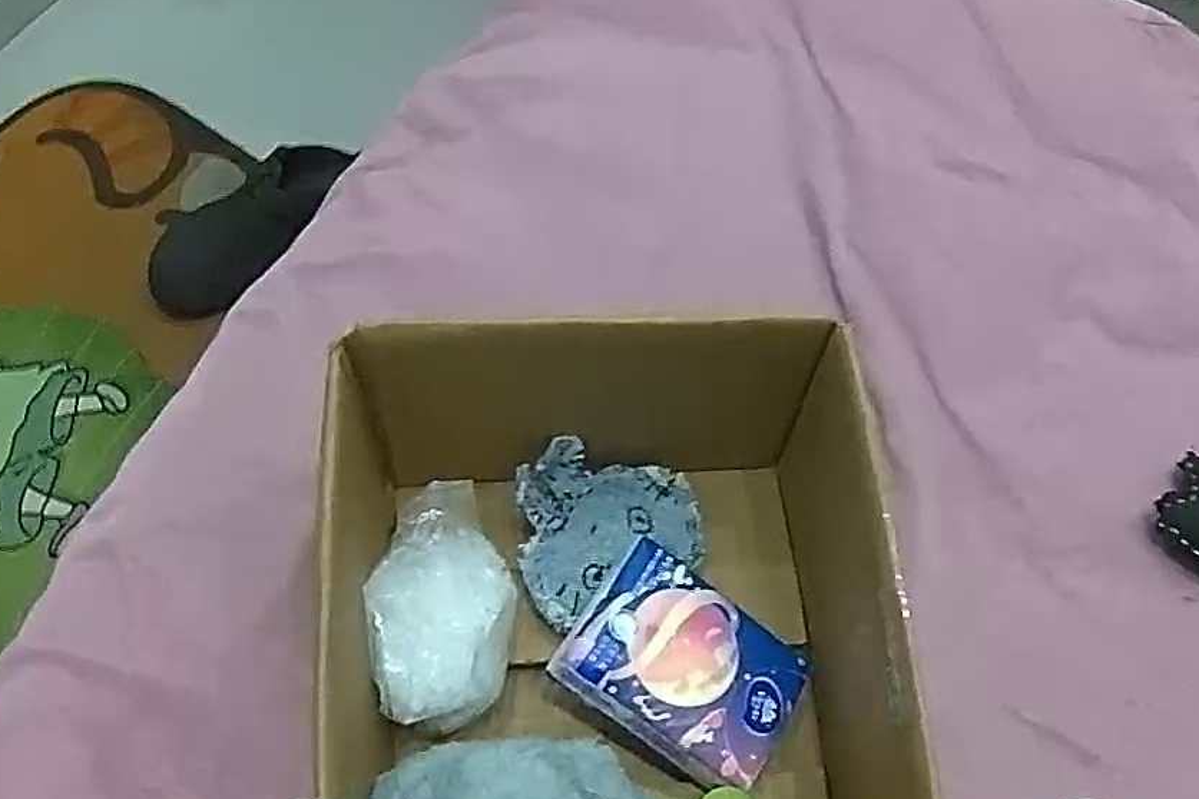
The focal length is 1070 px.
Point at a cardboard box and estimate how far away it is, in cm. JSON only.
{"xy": [764, 407], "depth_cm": 35.5}
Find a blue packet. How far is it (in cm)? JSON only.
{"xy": [659, 653], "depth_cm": 32.5}
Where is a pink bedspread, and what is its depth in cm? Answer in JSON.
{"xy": [1089, 259], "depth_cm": 46.9}
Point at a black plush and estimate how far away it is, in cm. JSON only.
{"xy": [1185, 524], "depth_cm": 40.6}
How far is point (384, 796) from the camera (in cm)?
26.7
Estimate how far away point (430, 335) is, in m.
0.300
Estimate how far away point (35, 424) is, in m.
0.841
